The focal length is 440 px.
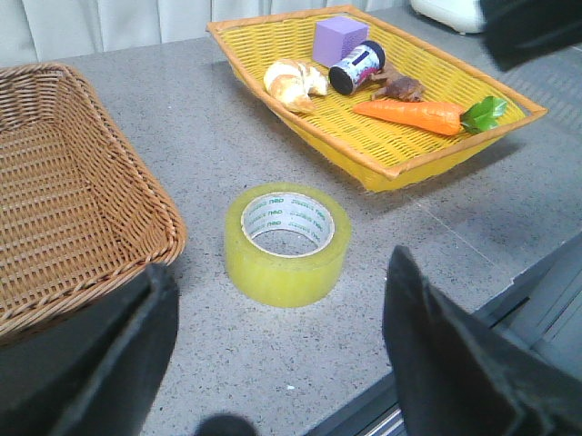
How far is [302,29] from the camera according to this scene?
713mm

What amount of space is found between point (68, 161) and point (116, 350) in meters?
0.45

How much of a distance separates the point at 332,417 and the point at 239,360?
0.258ft

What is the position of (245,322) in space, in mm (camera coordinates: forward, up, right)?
(365, -101, -38)

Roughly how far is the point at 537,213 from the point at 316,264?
300mm

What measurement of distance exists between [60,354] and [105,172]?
15.17 inches

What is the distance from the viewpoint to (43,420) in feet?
0.21

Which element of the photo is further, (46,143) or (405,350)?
(46,143)

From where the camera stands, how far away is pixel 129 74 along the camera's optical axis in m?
0.66

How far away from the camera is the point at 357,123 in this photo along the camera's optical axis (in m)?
0.60

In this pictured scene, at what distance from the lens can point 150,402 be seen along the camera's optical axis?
0.321ft

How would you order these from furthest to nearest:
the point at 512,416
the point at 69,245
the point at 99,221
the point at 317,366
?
the point at 99,221, the point at 69,245, the point at 317,366, the point at 512,416

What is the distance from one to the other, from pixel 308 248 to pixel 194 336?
0.14 meters

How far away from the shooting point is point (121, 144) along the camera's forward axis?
415 millimetres

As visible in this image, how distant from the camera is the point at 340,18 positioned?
2.269ft

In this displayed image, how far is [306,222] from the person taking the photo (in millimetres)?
434

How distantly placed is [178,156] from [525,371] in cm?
48.6

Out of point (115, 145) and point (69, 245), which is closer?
point (69, 245)

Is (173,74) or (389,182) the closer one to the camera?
(389,182)

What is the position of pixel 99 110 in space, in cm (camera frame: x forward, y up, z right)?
(45.3, 8.8, -19.4)

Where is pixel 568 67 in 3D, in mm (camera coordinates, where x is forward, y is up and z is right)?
(846, 245, 521)

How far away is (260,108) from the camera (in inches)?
24.35

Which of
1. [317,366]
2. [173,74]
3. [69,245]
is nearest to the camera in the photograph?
[317,366]
